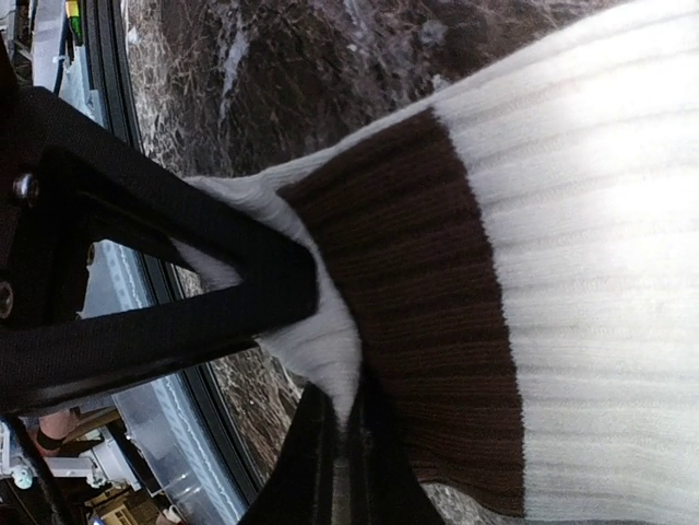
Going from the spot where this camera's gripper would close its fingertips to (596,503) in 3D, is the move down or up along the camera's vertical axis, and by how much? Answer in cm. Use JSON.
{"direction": "down", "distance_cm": 2.1}

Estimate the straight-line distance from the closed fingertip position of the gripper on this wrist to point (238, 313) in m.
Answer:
0.03

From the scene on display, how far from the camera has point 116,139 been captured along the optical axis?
0.213 ft

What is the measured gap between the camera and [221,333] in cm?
6.7

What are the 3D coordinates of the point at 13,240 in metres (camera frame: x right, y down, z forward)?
(-0.060, -0.004, 0.051)

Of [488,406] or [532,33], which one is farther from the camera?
[488,406]

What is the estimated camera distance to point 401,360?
7.8 centimetres

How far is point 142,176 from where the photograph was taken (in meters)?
0.07

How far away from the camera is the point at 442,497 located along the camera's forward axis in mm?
86

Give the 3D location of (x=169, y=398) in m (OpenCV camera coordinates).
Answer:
(-0.113, 0.091, 0.223)

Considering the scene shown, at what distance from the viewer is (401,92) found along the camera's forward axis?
63 millimetres

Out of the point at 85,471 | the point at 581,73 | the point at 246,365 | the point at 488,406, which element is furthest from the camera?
the point at 85,471

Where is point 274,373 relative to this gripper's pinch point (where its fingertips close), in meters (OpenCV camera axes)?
(-0.023, 0.007, 0.042)

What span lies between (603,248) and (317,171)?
0.06m

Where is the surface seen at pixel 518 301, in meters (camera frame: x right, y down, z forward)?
(0.032, 0.007, 0.061)

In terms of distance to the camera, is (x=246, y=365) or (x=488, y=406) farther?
(x=246, y=365)

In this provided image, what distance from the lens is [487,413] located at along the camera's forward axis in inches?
2.68

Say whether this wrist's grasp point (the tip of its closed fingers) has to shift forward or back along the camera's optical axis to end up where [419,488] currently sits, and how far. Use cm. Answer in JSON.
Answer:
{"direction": "back", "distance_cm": 3.6}

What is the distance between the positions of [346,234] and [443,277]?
23 millimetres

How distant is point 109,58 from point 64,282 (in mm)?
156

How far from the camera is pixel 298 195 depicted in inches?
3.23

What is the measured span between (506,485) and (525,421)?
0.02 meters

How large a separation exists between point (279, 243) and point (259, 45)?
5.2cm

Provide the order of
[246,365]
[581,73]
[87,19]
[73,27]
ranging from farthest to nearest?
[73,27] > [87,19] > [246,365] > [581,73]

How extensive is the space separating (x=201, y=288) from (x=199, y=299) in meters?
0.08

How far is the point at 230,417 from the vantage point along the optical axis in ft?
0.55

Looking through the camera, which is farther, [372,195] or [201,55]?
[201,55]
